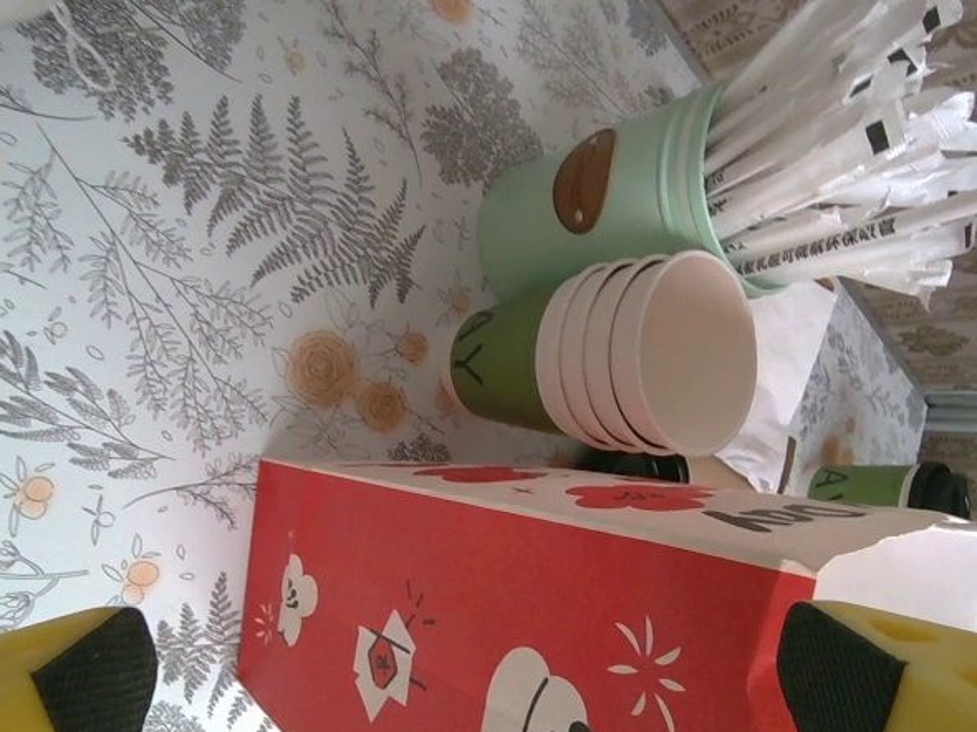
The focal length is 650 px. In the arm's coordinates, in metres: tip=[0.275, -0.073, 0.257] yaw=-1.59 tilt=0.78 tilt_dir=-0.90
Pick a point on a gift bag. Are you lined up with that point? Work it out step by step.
Gift bag: at (477, 630)
Where the gripper would land if lowered straight down: (134, 487)
Gap right in the picture ~ 0.056 m
Gap up in the picture ~ -0.029 m
Picture right, in the arm's axes = (cos(yaw), sin(yaw)) = (cos(-1.59), sin(-1.59)) = (-0.019, -1.000)
Picture up, in the arm's axes = (-sin(yaw), cos(yaw)) = (1.000, -0.019)
Move = gap right * picture right + gap up * picture up = 0.056 * (-0.019, -1.000) + (-0.029) * (1.000, -0.019) = (-0.030, -0.055) m
Target = tip + move = (0.275, -0.073) + (-0.030, -0.055) = (0.245, -0.128) m
Length of the move = sqrt((-0.030)**2 + (-0.055)**2) = 0.063 m
Lined up (within 0.02 m)? 0.063 >= 0.02, so no
